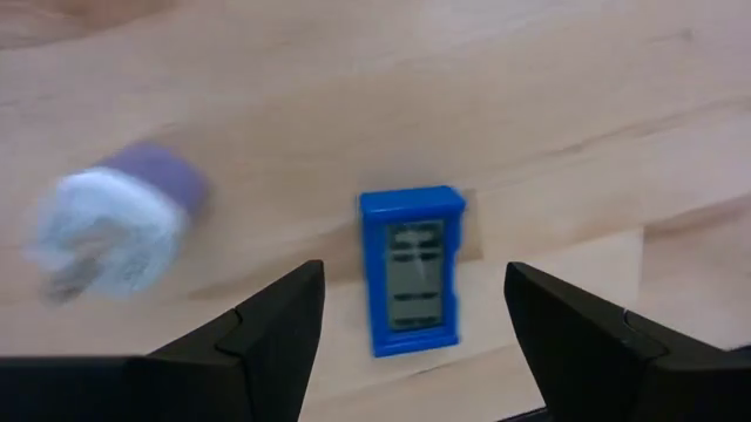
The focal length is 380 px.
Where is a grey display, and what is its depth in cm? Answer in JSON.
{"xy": [413, 238], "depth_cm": 12.7}
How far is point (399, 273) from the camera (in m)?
0.133
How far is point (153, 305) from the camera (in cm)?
14.0
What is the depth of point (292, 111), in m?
0.121
